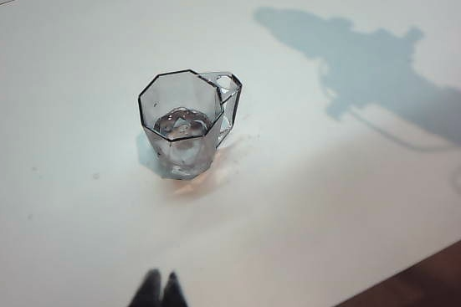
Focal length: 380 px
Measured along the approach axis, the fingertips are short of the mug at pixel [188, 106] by 30.6 cm.
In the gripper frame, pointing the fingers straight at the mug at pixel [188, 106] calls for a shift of 0.6 cm left and 9.1 cm down.
